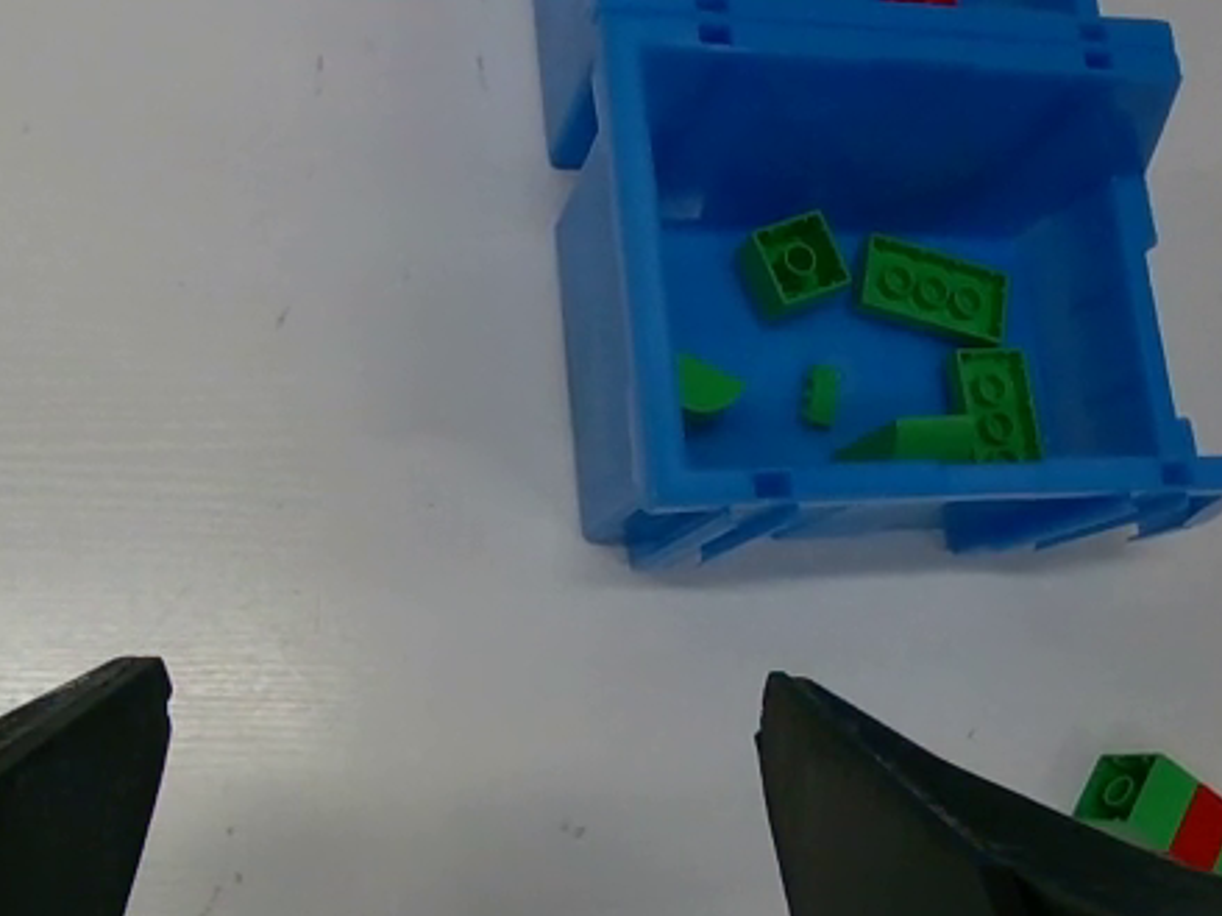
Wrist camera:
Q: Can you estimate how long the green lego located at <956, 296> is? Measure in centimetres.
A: 6.2
